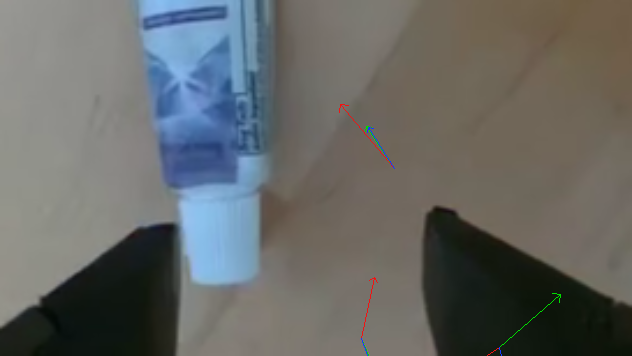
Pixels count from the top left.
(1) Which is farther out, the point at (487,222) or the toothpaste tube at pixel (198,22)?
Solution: the point at (487,222)
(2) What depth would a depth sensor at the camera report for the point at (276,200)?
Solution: 15.8 centimetres
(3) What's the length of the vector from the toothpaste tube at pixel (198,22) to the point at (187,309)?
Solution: 6.8 centimetres
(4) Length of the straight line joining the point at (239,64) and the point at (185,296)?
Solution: 6.0 centimetres
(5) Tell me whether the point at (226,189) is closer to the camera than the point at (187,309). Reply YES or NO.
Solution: YES
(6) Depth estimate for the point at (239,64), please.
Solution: 13.5 centimetres
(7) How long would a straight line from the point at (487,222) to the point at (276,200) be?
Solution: 4.5 centimetres
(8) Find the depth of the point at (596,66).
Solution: 14.8 centimetres
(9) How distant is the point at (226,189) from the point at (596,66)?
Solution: 7.9 centimetres
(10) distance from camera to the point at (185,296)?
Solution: 16.4 centimetres
